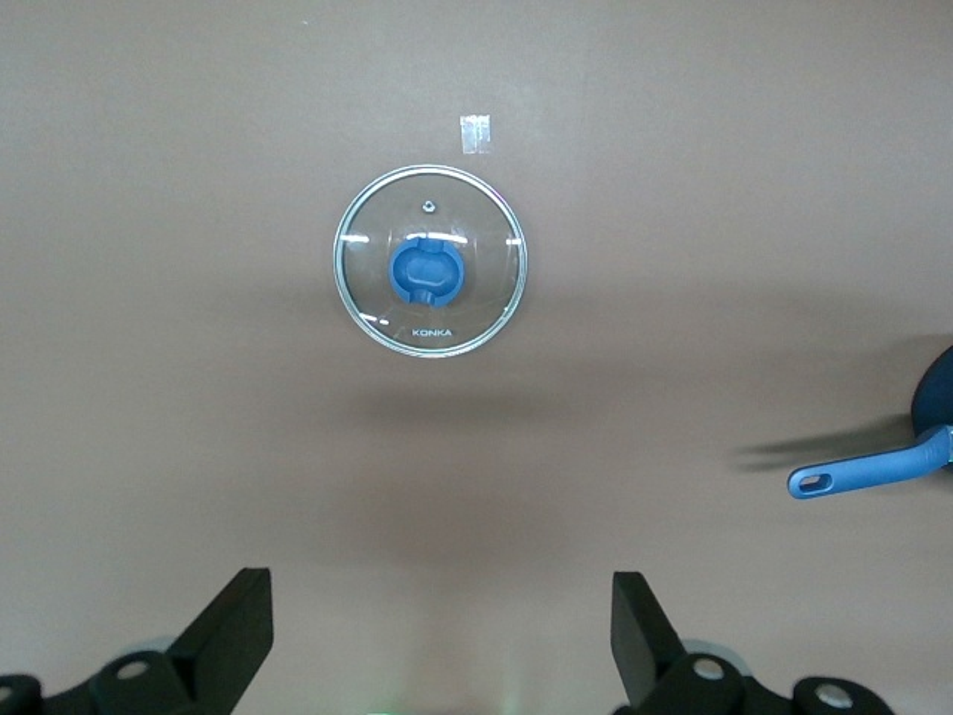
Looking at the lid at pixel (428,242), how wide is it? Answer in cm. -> roughly 17.0 centimeters
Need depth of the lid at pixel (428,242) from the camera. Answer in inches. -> roughly 19.9 inches
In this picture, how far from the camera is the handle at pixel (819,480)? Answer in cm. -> roughly 48.4 centimeters
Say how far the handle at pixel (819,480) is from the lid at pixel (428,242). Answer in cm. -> roughly 39.1 centimeters
